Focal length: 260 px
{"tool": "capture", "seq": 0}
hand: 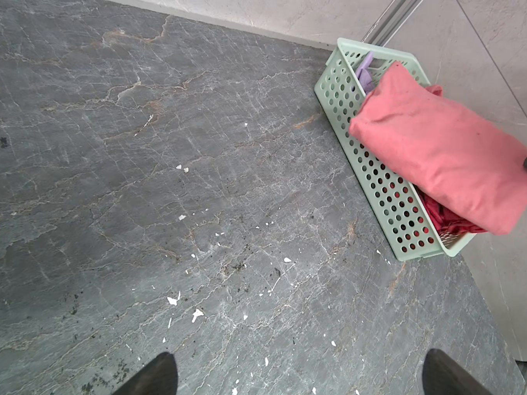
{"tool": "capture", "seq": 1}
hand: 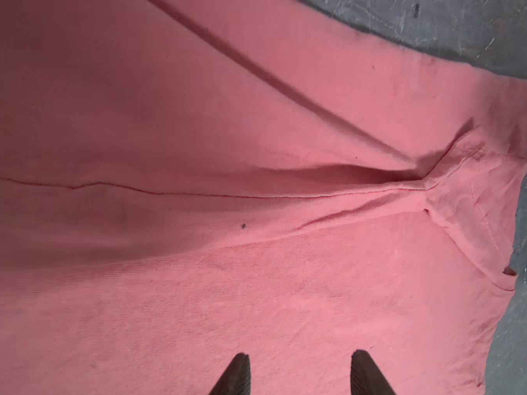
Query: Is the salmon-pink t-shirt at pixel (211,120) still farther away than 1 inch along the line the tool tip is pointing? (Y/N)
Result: Y
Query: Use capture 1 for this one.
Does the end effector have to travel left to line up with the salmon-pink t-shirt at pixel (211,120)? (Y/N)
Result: Y
